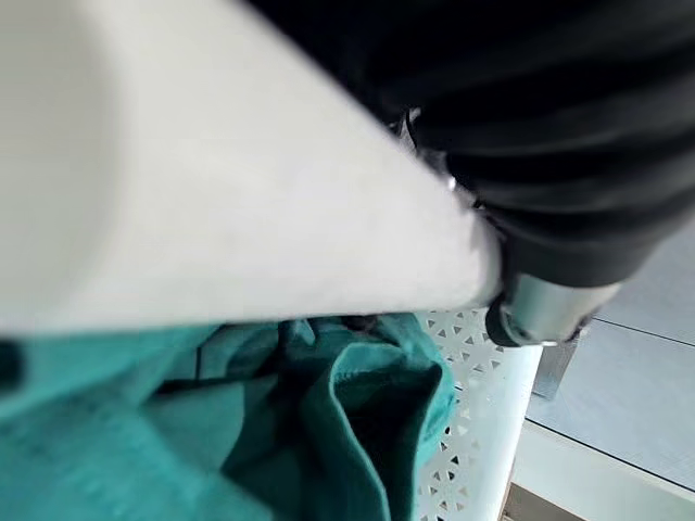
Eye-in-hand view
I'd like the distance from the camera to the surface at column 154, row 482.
69 mm.
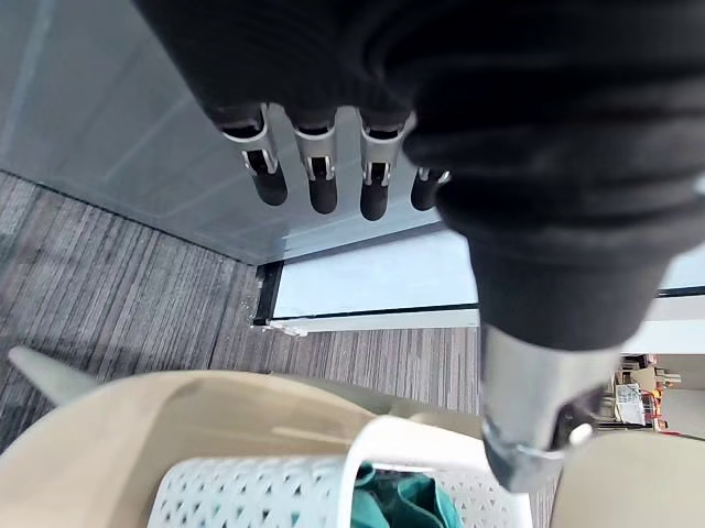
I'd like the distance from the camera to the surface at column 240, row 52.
63 mm.
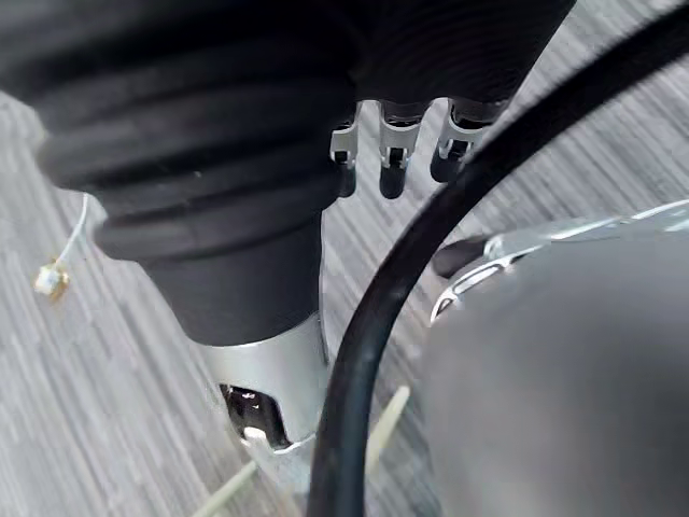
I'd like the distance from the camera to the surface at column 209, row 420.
780 mm.
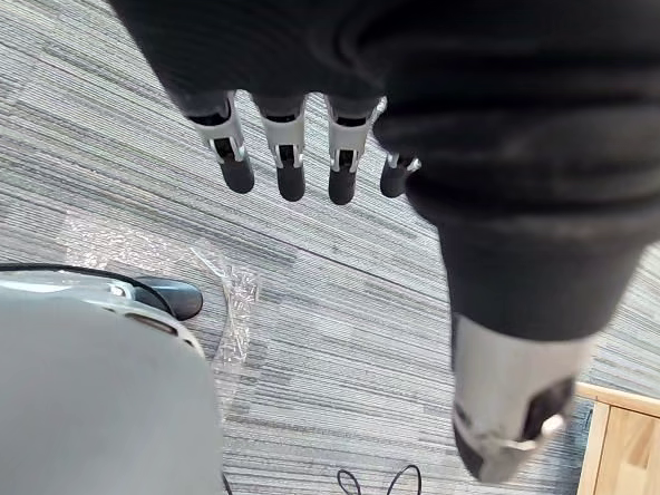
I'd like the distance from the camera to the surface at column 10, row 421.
117 mm.
